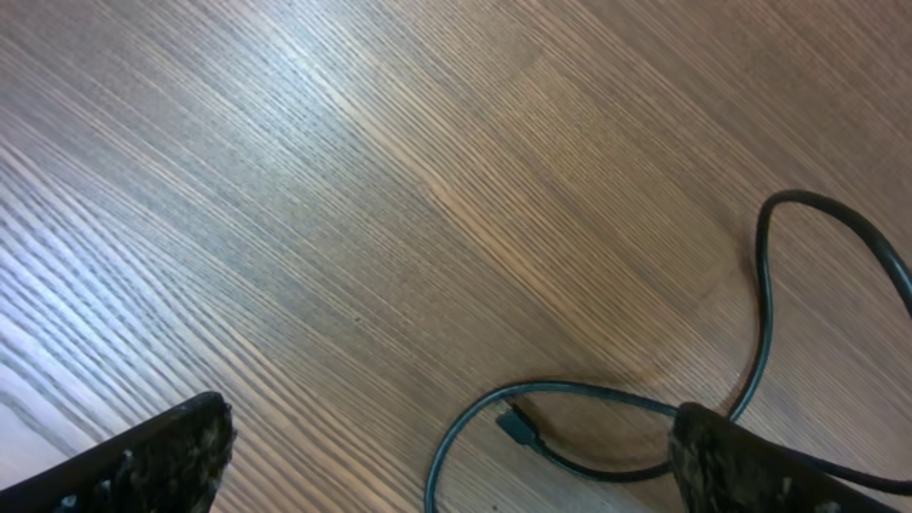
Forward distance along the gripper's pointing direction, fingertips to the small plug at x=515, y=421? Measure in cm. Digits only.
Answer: 12.1
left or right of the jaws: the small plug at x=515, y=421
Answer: right
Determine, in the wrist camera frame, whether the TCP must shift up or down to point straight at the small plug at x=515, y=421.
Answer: down
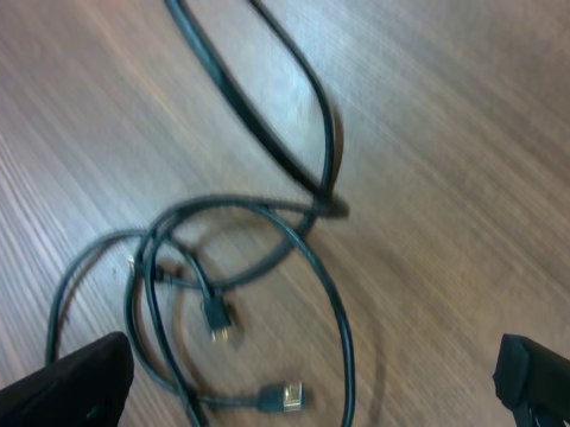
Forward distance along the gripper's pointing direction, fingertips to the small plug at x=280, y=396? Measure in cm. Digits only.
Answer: 9.5
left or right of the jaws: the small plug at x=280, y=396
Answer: left
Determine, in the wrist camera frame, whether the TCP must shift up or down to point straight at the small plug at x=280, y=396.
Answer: down
